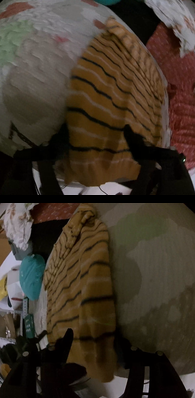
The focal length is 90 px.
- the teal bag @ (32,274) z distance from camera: 0.525 m
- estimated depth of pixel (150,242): 0.078 m
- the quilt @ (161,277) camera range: 0.072 m
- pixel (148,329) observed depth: 0.077 m
